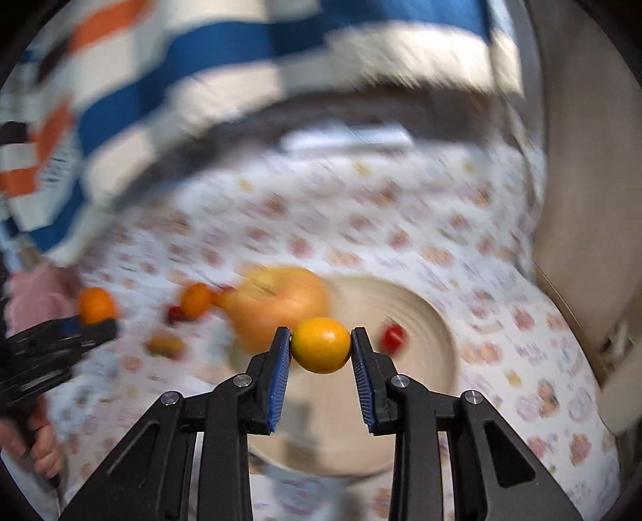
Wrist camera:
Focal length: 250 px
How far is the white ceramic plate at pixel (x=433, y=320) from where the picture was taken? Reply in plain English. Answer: The distance from the camera to the white ceramic plate at pixel (x=433, y=320) is 20.2 cm.
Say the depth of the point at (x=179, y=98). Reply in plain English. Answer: The distance between the lens and the point at (x=179, y=98) is 15.4 cm.
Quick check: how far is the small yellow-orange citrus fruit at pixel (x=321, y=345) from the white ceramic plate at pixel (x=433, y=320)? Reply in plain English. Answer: A string stretched from the small yellow-orange citrus fruit at pixel (x=321, y=345) to the white ceramic plate at pixel (x=433, y=320) would measure 13.9 cm.
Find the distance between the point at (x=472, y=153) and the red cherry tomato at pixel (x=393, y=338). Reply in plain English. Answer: The straight-line distance between the point at (x=472, y=153) and the red cherry tomato at pixel (x=393, y=338) is 23.2 cm.
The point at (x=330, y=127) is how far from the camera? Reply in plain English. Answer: The scene depth at the point at (x=330, y=127) is 32.1 cm.
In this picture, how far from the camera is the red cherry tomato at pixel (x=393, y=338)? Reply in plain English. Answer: From the viewpoint of this photo, the red cherry tomato at pixel (x=393, y=338) is 19.5 cm away.
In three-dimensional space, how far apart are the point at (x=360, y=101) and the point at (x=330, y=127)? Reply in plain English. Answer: The real-world distance between the point at (x=360, y=101) and the point at (x=330, y=127) is approximately 6.9 cm.
